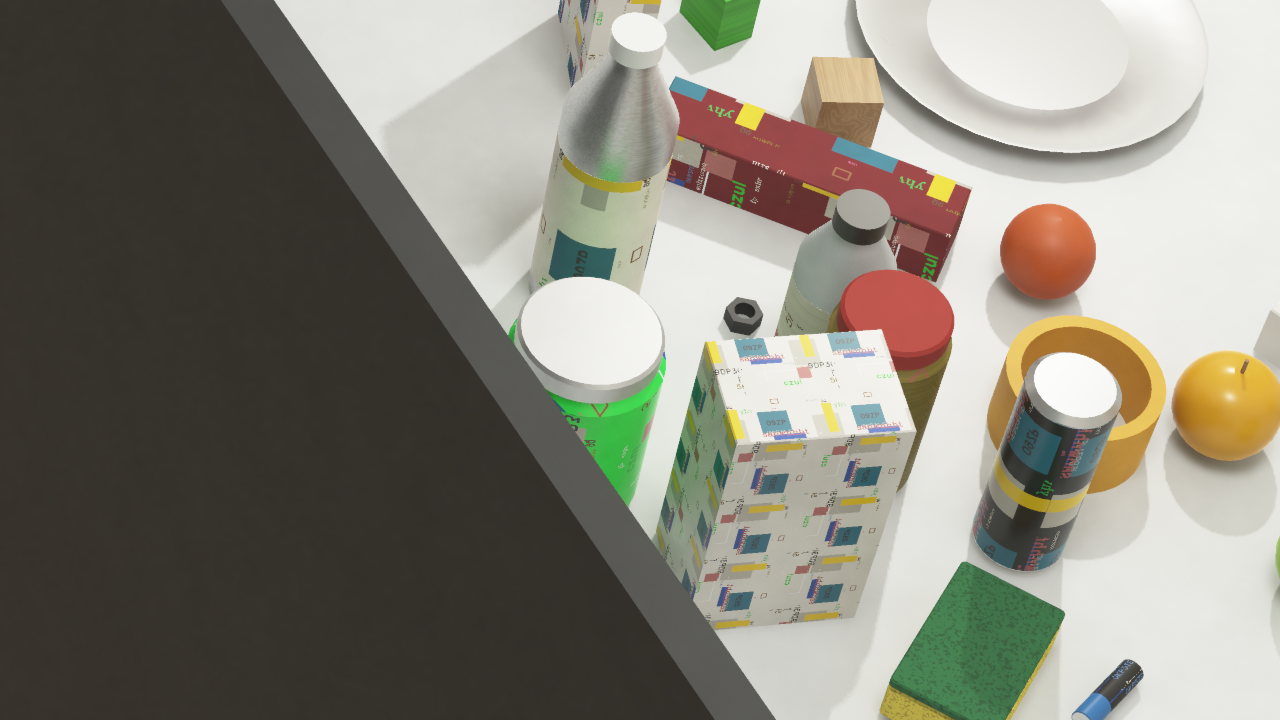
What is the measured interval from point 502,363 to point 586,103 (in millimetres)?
635

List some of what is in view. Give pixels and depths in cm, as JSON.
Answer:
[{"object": "block", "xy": [843, 98], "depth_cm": 218.6}, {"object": "nut", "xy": [744, 309], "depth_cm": 210.7}]

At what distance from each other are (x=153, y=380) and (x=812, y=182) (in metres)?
0.576

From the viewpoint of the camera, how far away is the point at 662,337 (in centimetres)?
192.1

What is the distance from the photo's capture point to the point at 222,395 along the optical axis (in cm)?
159.7

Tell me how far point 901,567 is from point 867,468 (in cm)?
14.8

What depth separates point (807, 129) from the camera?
2160 mm

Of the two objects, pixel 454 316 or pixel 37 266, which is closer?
pixel 454 316

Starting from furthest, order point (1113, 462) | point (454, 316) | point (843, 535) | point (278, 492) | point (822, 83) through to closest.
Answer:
1. point (822, 83)
2. point (1113, 462)
3. point (843, 535)
4. point (278, 492)
5. point (454, 316)

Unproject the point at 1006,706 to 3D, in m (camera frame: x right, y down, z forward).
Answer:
(0.193, 0.183, 1.913)

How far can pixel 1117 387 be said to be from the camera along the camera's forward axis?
6.356 feet

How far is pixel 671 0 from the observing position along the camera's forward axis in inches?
89.58

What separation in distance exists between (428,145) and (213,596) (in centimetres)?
53.1

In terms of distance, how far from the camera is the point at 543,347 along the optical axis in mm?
1903

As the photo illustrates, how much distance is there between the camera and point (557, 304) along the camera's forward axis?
1925 millimetres

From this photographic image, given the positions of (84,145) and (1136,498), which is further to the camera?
(1136,498)

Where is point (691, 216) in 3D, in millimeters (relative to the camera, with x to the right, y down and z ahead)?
(31, -85, 2156)

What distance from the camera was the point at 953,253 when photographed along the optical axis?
85.42 inches
